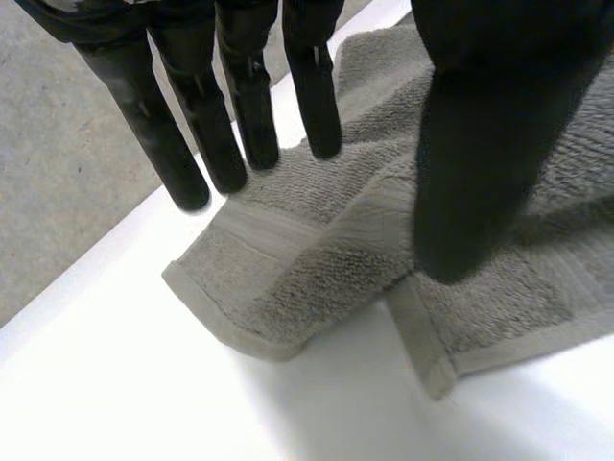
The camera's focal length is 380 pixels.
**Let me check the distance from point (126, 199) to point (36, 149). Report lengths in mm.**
141 mm

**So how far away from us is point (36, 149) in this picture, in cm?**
55.2 cm

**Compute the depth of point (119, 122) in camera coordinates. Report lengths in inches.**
23.8 in

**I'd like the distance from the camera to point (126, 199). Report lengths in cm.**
63.2 cm

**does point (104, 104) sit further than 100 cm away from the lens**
No

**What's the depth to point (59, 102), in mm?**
556 mm

